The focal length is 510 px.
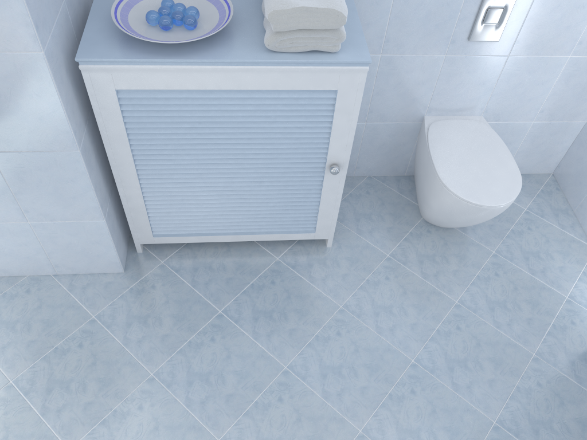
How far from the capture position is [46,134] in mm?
1451

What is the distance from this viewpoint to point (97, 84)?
1.45 m

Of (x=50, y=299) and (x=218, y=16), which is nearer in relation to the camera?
(x=218, y=16)

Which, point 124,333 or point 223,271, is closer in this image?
point 124,333

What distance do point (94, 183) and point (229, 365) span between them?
0.78m

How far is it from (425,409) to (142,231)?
48.5 inches

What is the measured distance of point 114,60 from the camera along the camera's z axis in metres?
1.38

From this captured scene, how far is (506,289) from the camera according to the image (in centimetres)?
209

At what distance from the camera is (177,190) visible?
1.82m

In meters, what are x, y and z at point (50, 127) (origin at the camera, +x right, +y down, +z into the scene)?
(-0.68, -0.26, 1.43)

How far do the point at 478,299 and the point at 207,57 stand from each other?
1.41m

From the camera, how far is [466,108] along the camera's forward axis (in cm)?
216

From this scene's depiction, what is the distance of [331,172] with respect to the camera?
5.79 ft

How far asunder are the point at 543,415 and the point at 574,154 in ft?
4.04

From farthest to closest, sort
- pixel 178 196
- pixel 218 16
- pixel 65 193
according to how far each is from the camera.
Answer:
pixel 178 196 → pixel 65 193 → pixel 218 16

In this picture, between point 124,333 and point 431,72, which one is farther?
point 431,72

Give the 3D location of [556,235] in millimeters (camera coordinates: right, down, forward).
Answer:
(1187, 68, 2292)

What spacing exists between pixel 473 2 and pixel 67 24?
1331 mm

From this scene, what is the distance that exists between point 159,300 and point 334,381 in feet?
2.40

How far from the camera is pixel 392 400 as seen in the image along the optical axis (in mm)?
1776

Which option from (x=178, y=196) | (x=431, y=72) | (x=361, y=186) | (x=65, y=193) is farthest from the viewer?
(x=361, y=186)

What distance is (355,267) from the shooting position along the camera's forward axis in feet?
6.94

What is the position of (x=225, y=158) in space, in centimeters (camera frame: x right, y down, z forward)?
(-23, -21, 172)
